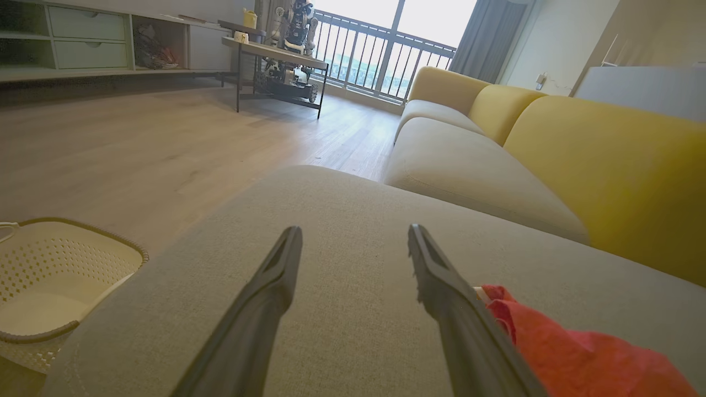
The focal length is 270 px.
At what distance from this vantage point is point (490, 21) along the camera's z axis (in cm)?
312.4

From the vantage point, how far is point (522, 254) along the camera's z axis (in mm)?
405

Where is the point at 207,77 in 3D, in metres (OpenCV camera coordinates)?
(-1.524, -1.393, 2.765)

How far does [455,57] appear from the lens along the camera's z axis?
337.3 cm

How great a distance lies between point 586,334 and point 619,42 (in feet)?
6.825

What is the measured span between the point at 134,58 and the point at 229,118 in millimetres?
680

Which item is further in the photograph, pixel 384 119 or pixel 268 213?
pixel 384 119

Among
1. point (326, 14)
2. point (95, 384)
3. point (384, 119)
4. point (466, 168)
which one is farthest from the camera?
point (326, 14)

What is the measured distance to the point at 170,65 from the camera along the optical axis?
1998 millimetres

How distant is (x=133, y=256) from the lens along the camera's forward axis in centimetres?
53.0

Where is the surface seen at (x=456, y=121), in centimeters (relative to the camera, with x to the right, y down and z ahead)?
(72.3, -62.8, 187.8)

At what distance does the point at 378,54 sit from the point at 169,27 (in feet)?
8.481

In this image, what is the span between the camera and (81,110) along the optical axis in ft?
4.489

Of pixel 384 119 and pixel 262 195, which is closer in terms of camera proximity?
pixel 262 195

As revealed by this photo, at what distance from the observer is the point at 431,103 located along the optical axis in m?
2.526

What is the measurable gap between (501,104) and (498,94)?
238 mm

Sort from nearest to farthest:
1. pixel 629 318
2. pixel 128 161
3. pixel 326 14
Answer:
pixel 629 318 → pixel 128 161 → pixel 326 14

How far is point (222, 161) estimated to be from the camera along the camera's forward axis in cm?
127.4

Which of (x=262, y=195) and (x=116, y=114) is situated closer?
(x=262, y=195)

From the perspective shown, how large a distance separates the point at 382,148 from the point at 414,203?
1760mm

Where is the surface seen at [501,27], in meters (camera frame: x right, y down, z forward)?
(1.750, -2.181, 3.113)

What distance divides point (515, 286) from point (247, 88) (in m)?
2.958

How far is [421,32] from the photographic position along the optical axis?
3511 millimetres
